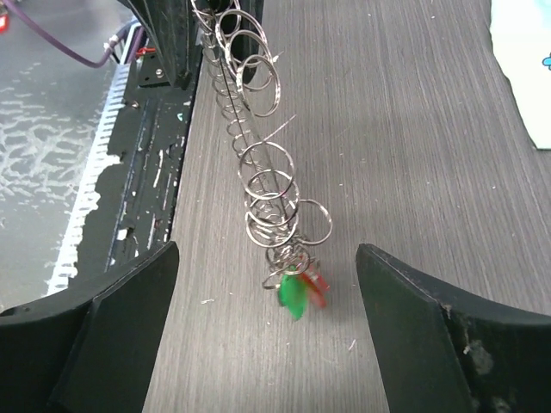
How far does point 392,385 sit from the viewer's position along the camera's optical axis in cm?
10.8

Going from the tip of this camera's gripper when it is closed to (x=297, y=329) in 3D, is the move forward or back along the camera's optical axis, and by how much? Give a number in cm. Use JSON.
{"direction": "forward", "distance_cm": 13.1}

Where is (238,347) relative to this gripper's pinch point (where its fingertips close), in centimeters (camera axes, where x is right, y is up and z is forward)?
(-2.6, -9.8, 13.6)

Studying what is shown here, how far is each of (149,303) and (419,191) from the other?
264 mm

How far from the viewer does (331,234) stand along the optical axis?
1.012ft

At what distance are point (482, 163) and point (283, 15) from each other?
31.6 cm

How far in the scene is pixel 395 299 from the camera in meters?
0.105

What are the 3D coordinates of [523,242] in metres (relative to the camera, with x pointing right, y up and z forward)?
(0.203, -0.026, 0.269)

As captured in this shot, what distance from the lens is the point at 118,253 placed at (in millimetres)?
350

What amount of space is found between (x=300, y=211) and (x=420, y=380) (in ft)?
0.793

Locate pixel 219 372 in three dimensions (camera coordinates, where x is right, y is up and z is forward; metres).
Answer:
(-0.042, -0.135, 0.280)

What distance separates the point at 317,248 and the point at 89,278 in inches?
9.21

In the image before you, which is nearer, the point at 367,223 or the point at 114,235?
the point at 367,223

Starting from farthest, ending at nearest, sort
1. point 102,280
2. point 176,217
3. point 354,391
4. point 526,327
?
1. point 176,217
2. point 354,391
3. point 102,280
4. point 526,327

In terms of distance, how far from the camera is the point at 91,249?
35.7 cm

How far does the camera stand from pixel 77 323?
7.4cm

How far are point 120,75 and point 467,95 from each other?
436 mm

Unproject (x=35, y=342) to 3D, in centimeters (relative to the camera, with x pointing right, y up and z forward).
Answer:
(-4.3, -2.4, 6.1)

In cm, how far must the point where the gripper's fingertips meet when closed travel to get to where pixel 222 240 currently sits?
18.7

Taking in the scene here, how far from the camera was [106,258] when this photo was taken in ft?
1.142

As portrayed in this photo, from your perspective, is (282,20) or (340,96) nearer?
(340,96)

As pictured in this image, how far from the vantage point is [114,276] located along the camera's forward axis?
0.336 ft

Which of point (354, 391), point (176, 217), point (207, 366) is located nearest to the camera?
point (354, 391)

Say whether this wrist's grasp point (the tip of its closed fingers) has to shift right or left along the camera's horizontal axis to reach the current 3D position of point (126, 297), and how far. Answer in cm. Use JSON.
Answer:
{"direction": "left", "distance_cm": 4.0}

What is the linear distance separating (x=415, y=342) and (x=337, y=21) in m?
0.432

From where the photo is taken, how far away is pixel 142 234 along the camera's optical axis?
1.161 ft
